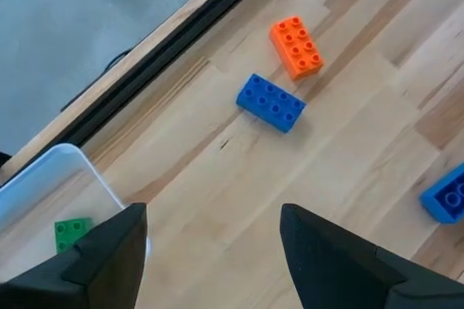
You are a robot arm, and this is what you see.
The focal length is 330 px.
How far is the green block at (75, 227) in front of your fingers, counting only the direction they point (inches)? 7.3 inches.
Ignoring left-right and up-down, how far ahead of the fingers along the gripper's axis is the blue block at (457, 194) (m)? 0.189 meters.
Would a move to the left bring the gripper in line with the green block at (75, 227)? Yes.
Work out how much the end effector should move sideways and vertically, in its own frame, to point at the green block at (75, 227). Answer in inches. Left by 4.8 inches, down by 4.5 inches.
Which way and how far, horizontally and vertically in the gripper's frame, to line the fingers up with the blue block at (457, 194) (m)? Right by 0.245 meters, down by 0.081 meters.
